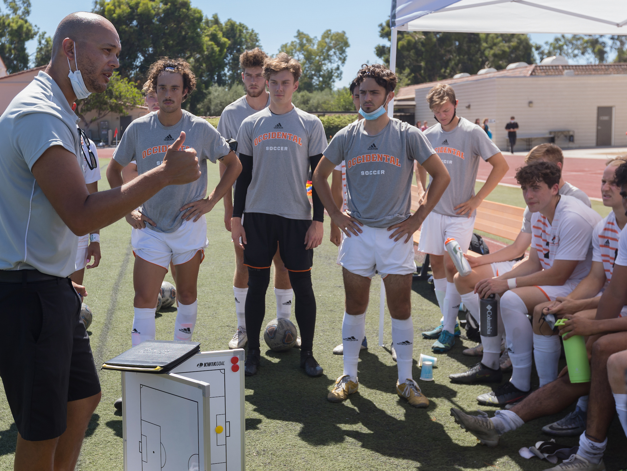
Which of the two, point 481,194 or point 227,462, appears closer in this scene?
point 227,462

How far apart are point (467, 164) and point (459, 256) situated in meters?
1.10

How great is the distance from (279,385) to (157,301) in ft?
3.64

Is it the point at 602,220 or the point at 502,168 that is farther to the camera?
the point at 502,168

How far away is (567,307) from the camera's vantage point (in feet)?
12.3

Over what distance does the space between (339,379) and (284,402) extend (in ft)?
1.45

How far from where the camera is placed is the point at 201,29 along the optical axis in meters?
69.3

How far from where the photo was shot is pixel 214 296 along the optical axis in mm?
6675

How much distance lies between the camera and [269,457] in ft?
10.8

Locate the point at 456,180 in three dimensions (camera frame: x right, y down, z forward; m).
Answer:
(1.34, -0.51, 5.36)

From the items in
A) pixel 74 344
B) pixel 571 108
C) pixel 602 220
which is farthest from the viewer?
pixel 571 108

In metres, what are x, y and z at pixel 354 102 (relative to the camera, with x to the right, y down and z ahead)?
(0.40, -1.27, 5.48)

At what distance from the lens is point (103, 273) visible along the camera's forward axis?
769cm

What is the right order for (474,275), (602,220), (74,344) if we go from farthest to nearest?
(474,275)
(602,220)
(74,344)

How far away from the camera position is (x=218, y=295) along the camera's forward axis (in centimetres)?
671

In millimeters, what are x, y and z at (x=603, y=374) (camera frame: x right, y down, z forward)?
(1557, 742, 3092)

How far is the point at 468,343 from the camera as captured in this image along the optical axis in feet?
17.2

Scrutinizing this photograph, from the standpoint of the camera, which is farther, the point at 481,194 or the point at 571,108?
the point at 571,108

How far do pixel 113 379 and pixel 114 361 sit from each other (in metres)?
1.98

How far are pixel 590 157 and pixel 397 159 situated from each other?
2757cm

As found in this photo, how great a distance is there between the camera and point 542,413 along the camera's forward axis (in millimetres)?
3539

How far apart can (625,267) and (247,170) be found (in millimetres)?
2740

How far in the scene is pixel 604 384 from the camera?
3.08m
